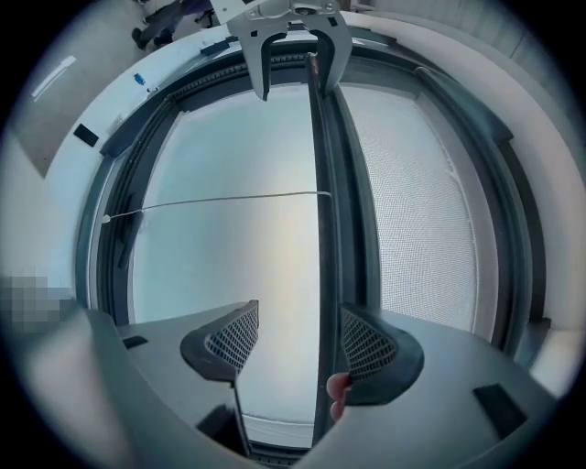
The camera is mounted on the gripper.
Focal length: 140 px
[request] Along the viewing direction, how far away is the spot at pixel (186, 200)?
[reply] 21.8 cm
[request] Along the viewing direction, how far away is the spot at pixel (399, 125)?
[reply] 21.3 cm
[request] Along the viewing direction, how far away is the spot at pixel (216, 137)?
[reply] 24.8 cm
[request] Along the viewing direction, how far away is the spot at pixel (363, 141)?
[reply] 20.7 cm
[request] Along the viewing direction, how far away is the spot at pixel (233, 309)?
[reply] 8.7 cm
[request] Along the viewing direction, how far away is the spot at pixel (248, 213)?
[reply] 20.0 cm
